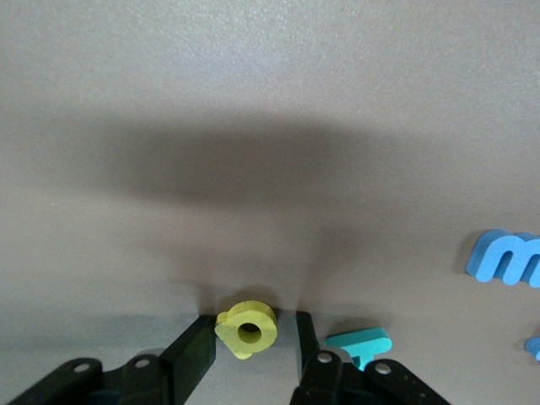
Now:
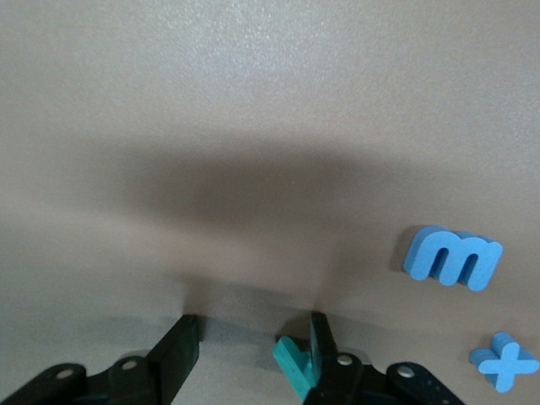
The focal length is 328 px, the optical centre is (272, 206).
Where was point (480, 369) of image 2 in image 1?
[537, 357]
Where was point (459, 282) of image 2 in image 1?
[521, 280]
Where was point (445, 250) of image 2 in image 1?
[510, 252]
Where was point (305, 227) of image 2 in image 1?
[374, 240]
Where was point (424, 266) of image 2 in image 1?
[489, 268]
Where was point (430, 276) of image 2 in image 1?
[494, 277]
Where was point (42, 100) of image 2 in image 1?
[118, 138]
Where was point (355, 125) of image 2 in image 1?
[425, 140]
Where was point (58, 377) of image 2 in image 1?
on the gripper
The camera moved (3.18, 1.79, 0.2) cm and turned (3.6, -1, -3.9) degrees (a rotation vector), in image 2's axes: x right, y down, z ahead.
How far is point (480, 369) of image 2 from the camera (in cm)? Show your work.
In image 1: (537, 357)
Lens distortion: small
With the camera's turn undone = (537, 357) rotated by (-3.6, 1, 3.9) degrees = (544, 404)
Disparity in x = 544 - 480 = 64 px
Pixels from centre = 544 - 272 = 272 px
Depth = (focal length · move right - pixels from centre · move ahead) / disparity = (328 · 3.18 - 272 · 0.2) / 64 = (1043.04 - 54.4) / 64 = 988.64 / 64 = 15.4 cm
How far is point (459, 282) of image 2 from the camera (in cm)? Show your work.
In image 1: (521, 280)
Lens distortion: small
With the camera's turn undone = (521, 280) rotated by (-3.6, 1, 3.9) degrees = (528, 321)
Disparity in x = 528 - 459 = 69 px
Pixels from centre = 528 - 272 = 256 px
Depth = (focal length · move right - pixels from centre · move ahead) / disparity = (328 · 3.18 - 256 · 0.2) / 69 = (1043.04 - 51.2) / 69 = 991.84 / 69 = 14.4 cm
